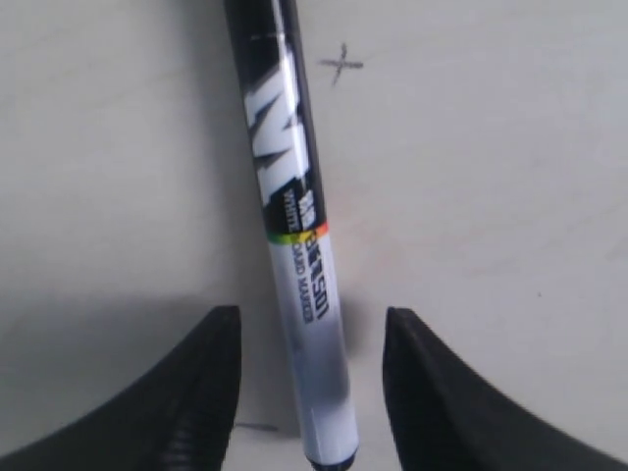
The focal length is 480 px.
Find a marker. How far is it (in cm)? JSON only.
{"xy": [262, 25], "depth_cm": 9.4}
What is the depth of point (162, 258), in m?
0.12
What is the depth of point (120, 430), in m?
0.07
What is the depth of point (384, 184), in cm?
11.7
